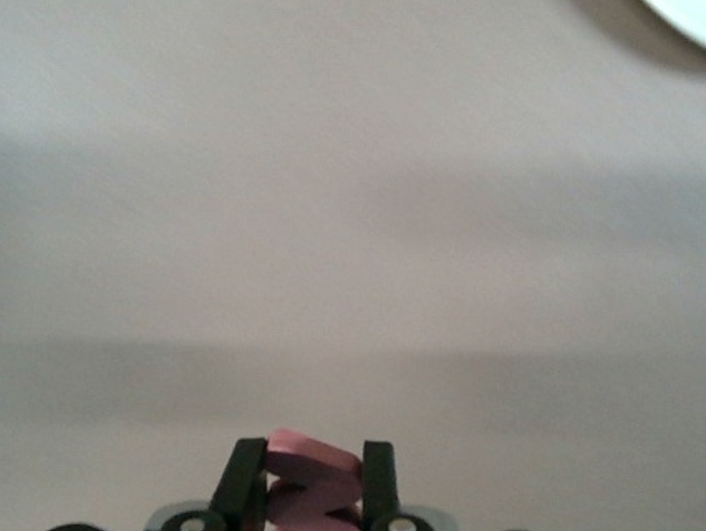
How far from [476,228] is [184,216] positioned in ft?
0.378

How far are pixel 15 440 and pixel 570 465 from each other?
0.765 feet

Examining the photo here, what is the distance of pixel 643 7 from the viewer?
0.243 m

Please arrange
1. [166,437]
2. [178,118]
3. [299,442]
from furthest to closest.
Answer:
[166,437] → [178,118] → [299,442]

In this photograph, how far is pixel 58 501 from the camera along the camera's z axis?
0.885 ft

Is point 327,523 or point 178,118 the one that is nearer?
point 327,523

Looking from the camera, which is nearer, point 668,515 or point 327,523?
point 327,523

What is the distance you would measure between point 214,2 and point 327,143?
67mm

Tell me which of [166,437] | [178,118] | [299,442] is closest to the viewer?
[299,442]

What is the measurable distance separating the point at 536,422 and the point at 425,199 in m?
0.106

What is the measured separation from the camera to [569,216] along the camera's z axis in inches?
10.09

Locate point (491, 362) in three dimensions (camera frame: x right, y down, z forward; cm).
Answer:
(5.7, 4.0, 26.6)

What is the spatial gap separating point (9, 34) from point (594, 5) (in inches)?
8.70

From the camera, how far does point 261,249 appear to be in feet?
0.834

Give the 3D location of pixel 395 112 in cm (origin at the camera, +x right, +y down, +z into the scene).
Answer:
(1.6, -5.9, 24.7)

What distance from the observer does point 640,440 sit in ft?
0.902

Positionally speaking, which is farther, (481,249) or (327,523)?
(481,249)

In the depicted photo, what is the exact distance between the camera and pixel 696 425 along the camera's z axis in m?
0.275

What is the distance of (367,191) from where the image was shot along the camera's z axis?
25.2cm

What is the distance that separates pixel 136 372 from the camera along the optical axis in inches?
10.28

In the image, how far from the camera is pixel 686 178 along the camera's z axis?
25.5 centimetres

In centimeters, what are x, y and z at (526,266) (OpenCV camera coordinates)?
(7.0, 0.0, 25.9)

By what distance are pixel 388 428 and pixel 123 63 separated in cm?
17.9
